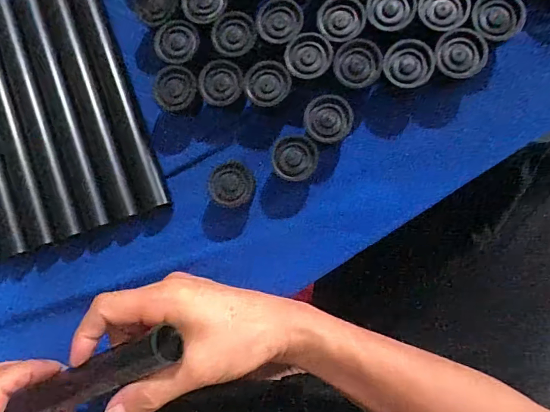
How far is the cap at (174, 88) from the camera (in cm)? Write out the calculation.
Opposite edges: (174, 65), (174, 112)
True span ≈ 3.8 cm
Span in the image = 112 − 65 = 47 px
Focal length ≈ 410 px
Distance from the camera = focal length × true span / span in the image = 410 × 3.8 / 47 = 33.1 cm
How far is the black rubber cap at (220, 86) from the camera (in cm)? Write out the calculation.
Opposite edges: (220, 59), (220, 106)
True span ≈ 3.8 cm
Span in the image = 106 − 59 = 47 px
Distance from the camera = focal length × true span / span in the image = 410 × 3.8 / 47 = 33.1 cm
